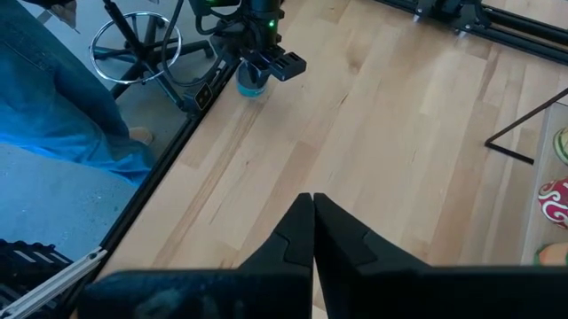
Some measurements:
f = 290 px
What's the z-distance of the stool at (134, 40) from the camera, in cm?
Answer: 140.2 centimeters, roughly.
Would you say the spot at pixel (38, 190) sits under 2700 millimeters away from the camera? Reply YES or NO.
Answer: YES
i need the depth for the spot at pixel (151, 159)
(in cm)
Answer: The spot at pixel (151, 159) sits about 127.5 centimeters away.
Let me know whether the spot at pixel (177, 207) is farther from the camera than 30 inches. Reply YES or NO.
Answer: NO
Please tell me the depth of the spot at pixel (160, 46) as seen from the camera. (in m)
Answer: The spot at pixel (160, 46) sits about 1.557 meters away.
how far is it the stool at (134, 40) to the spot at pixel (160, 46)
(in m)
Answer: I'd say 0.169 meters.
